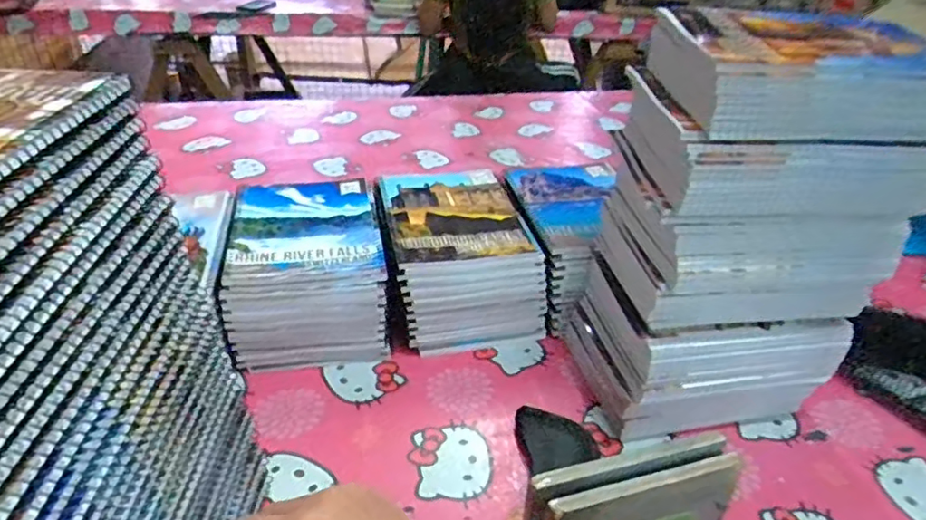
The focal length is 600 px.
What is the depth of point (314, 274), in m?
0.61
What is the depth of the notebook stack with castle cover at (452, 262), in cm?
71.4
